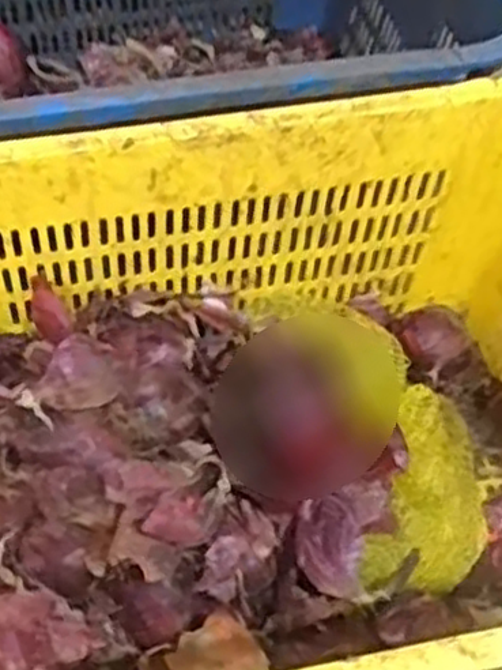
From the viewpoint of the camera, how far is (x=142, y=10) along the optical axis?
1.17m

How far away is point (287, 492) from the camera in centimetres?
74.3

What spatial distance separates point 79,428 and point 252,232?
22.7cm

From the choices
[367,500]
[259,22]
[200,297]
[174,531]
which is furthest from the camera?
[259,22]

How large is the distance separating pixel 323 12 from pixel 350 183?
0.50m

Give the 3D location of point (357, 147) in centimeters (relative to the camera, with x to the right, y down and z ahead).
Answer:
(8.3, -14.6, 77.1)

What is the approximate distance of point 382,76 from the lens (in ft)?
2.54

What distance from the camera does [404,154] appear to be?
2.588 ft

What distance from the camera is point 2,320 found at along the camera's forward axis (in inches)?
32.13

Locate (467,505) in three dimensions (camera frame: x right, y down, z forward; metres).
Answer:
(0.181, 0.144, 0.788)

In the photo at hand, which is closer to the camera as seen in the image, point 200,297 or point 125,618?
point 125,618

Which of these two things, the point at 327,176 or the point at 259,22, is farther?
the point at 259,22

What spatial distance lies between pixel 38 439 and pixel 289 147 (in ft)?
0.99

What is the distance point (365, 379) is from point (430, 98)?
0.730 feet

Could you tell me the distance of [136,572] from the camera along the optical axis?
67.6 cm

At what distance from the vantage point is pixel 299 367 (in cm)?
76.9

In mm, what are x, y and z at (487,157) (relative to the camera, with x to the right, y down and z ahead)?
(195, -144, 808)

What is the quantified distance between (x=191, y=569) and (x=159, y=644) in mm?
62

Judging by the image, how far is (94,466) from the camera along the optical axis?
0.72 m

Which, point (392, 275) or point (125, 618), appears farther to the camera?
point (392, 275)

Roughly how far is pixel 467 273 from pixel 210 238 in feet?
0.89

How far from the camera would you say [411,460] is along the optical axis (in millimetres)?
780

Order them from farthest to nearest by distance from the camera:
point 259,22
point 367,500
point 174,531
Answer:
1. point 259,22
2. point 367,500
3. point 174,531
